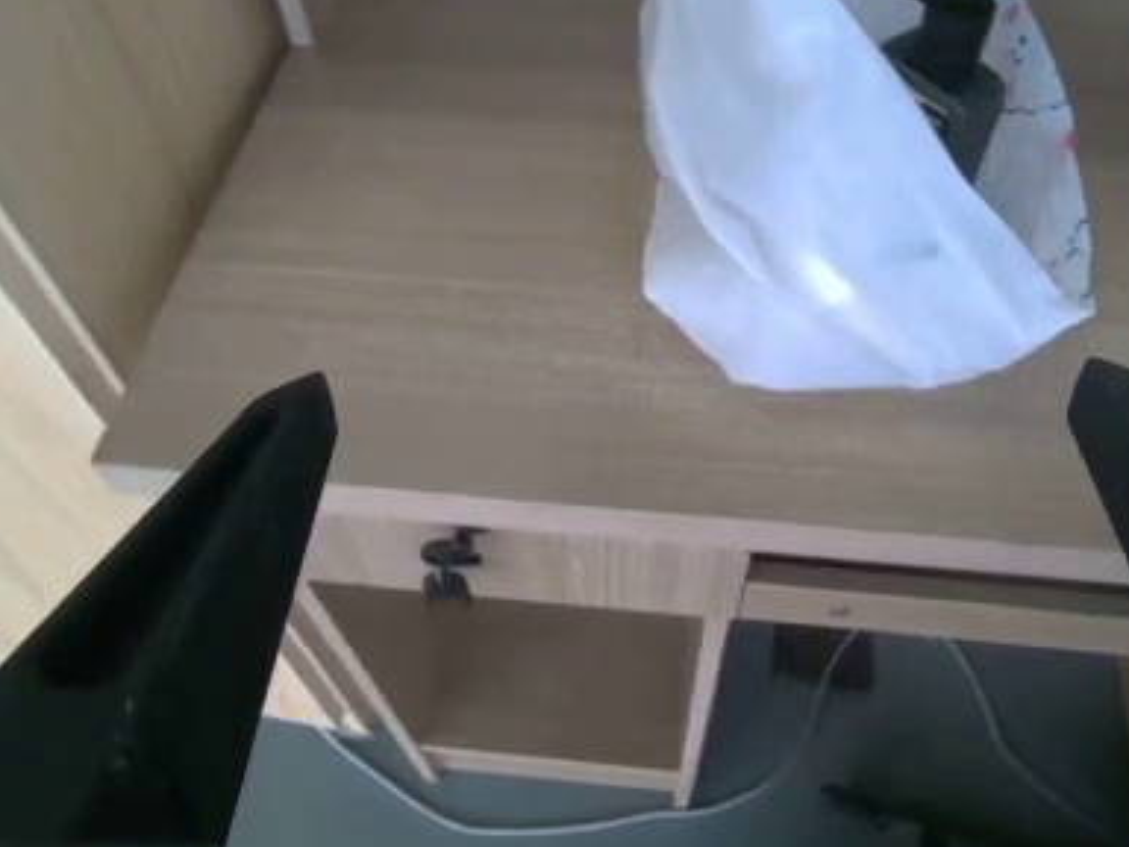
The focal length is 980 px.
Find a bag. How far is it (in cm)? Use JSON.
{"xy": [839, 272], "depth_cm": 43.1}
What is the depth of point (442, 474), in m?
0.445
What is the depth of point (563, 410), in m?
0.465
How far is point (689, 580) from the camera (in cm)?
52.3
